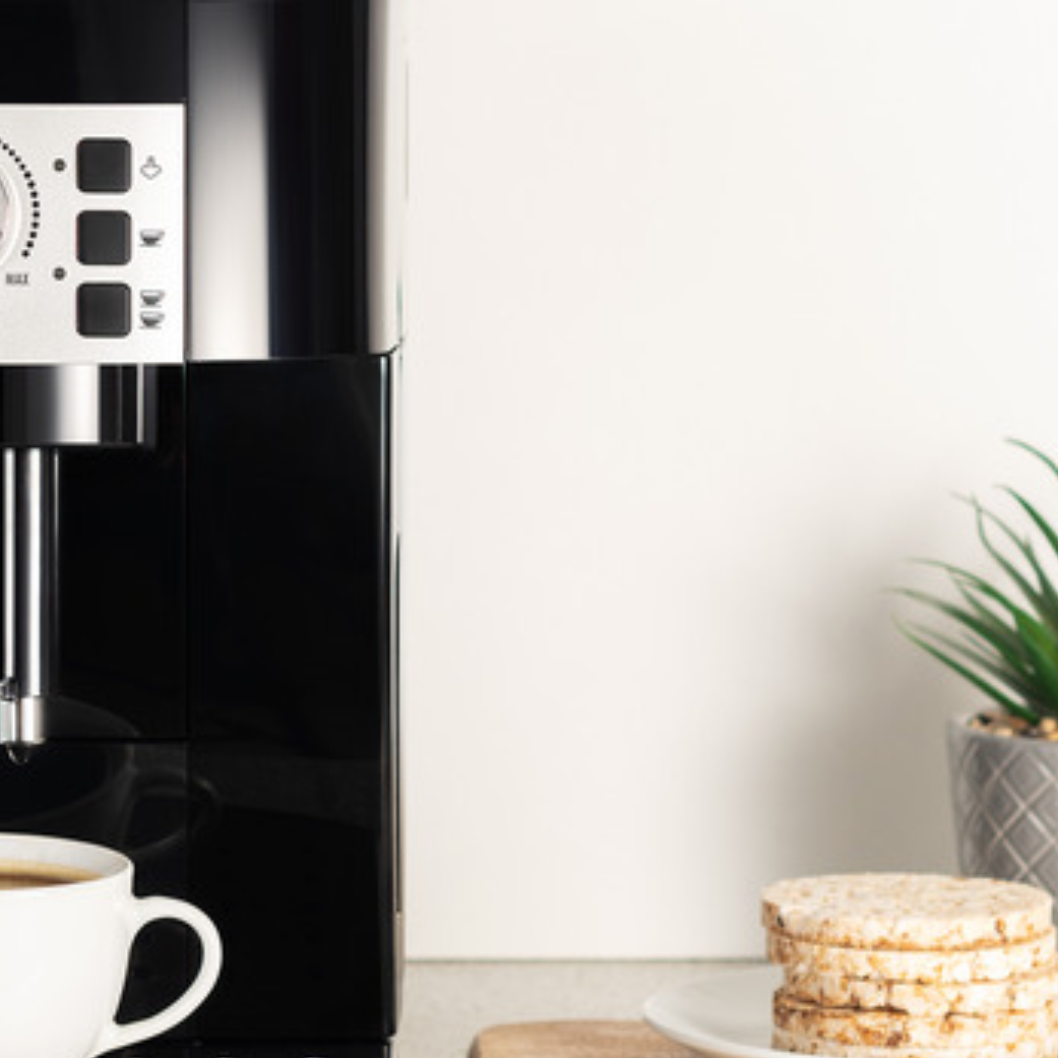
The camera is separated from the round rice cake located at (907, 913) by 46.0in.
